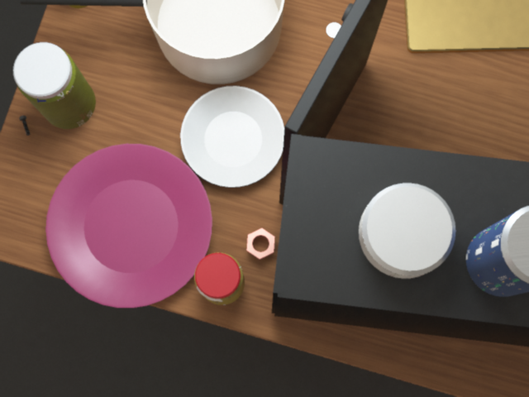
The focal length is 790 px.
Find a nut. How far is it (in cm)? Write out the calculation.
Position in the image: (259, 234)
Edge pixels: (260, 229), (260, 259)
Apparent span = 259 - 229 = 30 px
Physical span ~ 4.3 cm
Depth = focal length * physical span / apparent span = 790 * 4.3 / 30 = 113.2 cm
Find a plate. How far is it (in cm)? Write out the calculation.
Position in the image: (232, 136)
Edge pixels: (232, 86), (232, 186)
Apparent span = 186 - 86 = 100 px
Physical span ~ 15.2 cm
Depth = focal length * physical span / apparent span = 790 * 15.2 / 100 = 120.1 cm
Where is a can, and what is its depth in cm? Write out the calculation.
Position in the image: (407, 231)
Edge pixels: (373, 265), (440, 197)
Apparent span = sqrt((440 - 373)**2 + (265 - 197)**2) = 95 px
Physical span ~ 8.7 cm
Depth = focal length * physical span / apparent span = 790 * 8.7 / 95 = 72.3 cm
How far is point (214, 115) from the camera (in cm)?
119.1
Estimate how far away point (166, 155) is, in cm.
116.5
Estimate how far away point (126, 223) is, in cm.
116.2
